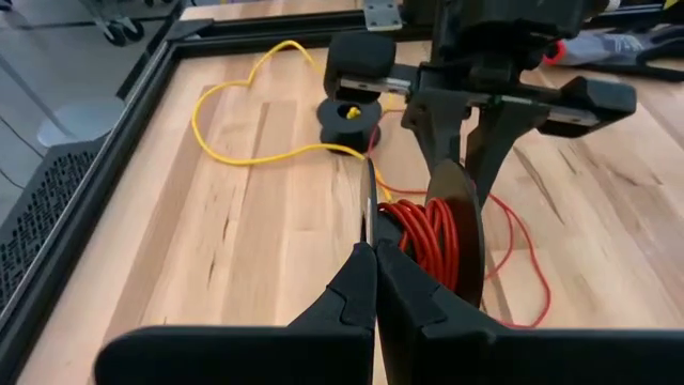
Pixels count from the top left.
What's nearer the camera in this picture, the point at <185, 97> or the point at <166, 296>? Going with the point at <166, 296>.
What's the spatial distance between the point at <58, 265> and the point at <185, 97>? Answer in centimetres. roughly 25.6 centimeters
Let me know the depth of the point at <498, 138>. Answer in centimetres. Estimated at 21.3 centimeters.
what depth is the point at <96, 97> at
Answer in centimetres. Depth: 171.2 centimeters.
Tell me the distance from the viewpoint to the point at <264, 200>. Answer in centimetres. That's 33.9 centimeters.
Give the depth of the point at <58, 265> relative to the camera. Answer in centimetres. Depth: 28.6 centimeters.
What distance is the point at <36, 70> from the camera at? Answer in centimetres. Depth: 197.5 centimeters.
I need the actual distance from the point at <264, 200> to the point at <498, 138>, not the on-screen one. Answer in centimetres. They're about 21.8 centimeters apart.
